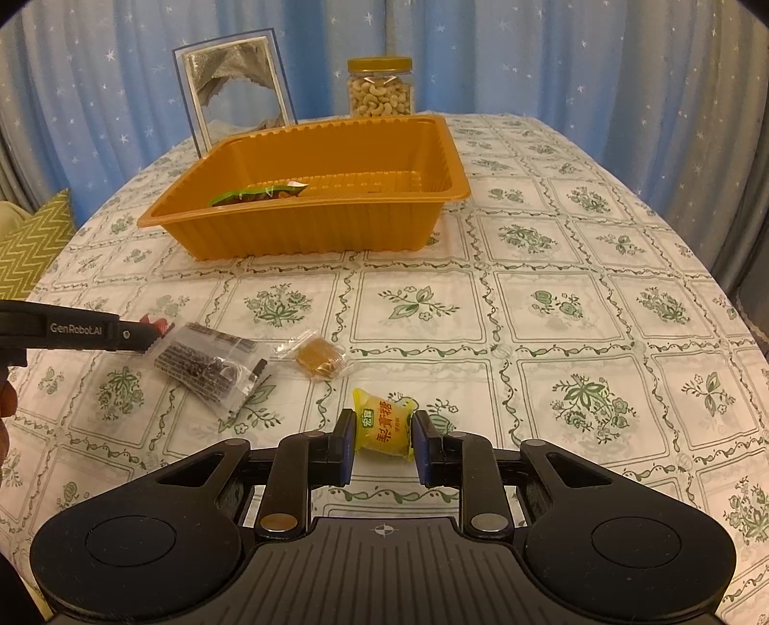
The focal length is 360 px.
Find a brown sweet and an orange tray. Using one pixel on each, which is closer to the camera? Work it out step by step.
Brown sweet: pixel (318, 356), depth ~ 19.8 cm
Orange tray: pixel (380, 179), depth ~ 37.9 cm
Depths: 19.8 < 37.9
Answer: brown sweet
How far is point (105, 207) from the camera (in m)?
0.439
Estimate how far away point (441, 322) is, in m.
0.227
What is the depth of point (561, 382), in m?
0.186
